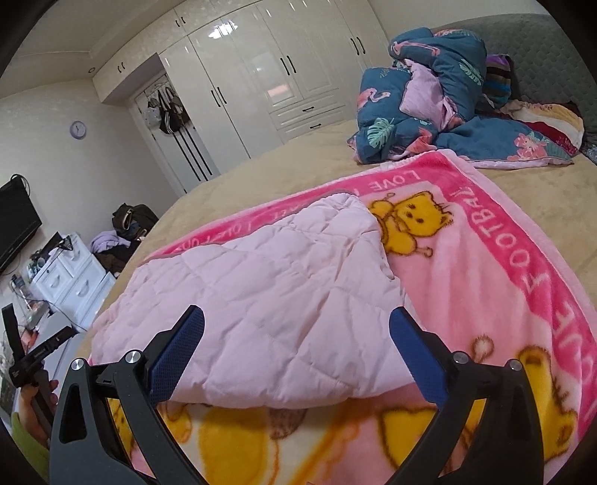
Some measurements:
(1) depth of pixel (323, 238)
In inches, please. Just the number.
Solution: 11.4
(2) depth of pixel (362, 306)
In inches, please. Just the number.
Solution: 7.5
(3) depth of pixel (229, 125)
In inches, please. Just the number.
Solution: 85.7
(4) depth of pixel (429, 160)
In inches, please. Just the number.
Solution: 19.7
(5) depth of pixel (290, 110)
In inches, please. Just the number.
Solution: 84.5
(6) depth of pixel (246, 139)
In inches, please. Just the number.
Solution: 90.1
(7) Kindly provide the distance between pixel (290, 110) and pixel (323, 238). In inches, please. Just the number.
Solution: 92.3
